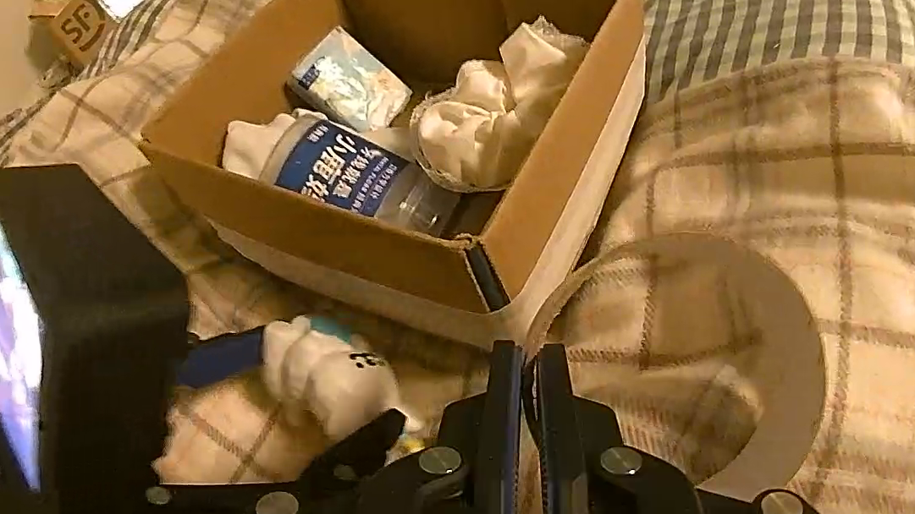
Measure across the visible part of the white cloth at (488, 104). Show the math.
Actual span ~ 8.7 cm
Edge pixels: (441, 183), (540, 18)
Span in the image = sqrt((540 - 441)**2 + (183 - 18)**2) = 192 px
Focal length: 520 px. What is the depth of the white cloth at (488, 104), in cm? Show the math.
Depth = focal length * actual span / span in the image = 520 * 8.7 / 192 = 23.6 cm
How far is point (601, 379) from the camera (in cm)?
20.8
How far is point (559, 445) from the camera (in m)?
0.083
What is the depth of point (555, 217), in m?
0.206
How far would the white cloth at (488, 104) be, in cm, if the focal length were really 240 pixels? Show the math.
Depth = focal length * actual span / span in the image = 240 * 8.7 / 192 = 10.9 cm
